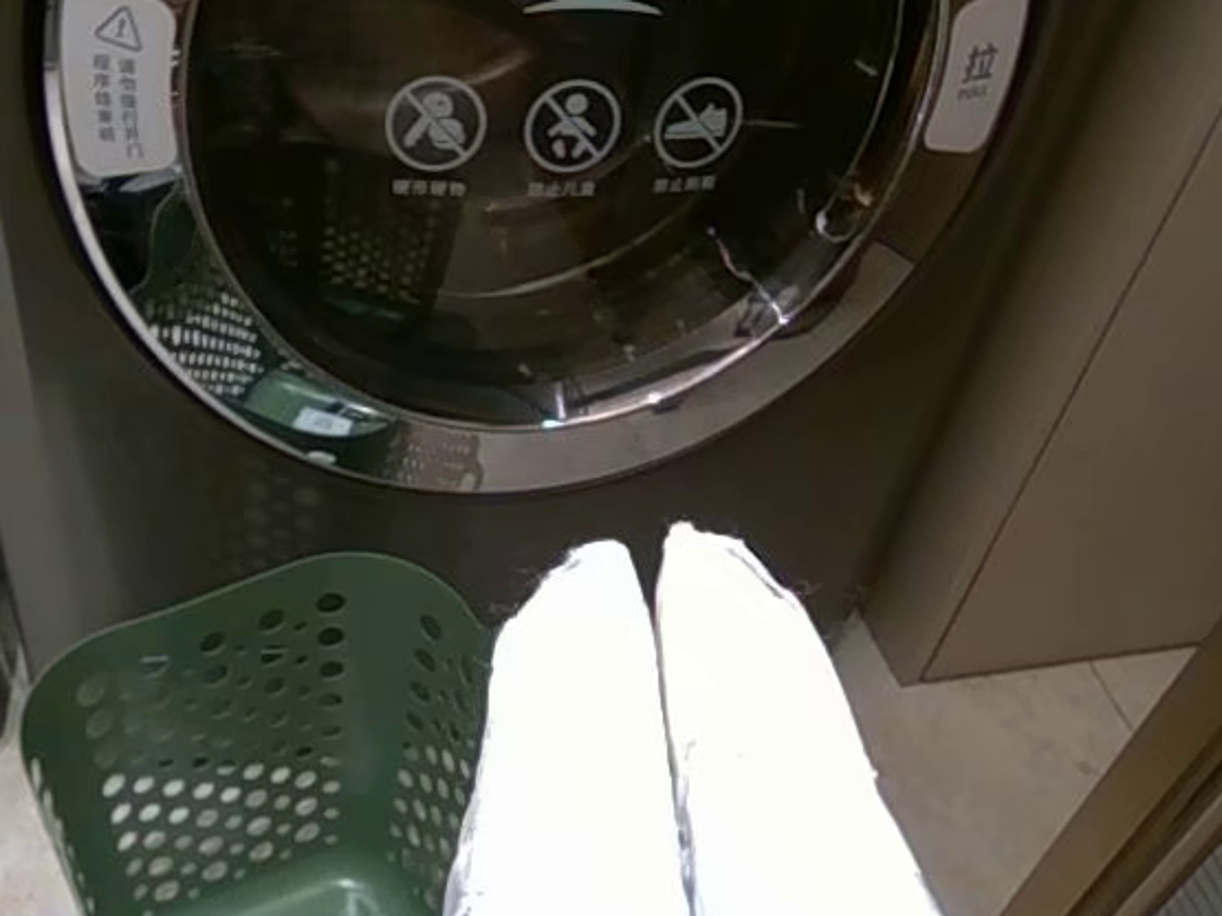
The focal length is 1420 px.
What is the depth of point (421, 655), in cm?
90.5
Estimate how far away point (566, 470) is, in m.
0.913
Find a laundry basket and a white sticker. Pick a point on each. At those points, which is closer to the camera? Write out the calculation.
Laundry basket: pixel (247, 732), depth ≈ 93.4 cm
White sticker: pixel (111, 23), depth ≈ 64.6 cm
Compare the depths: 64.6 < 93.4
Closer to the camera: white sticker
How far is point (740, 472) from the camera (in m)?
0.976
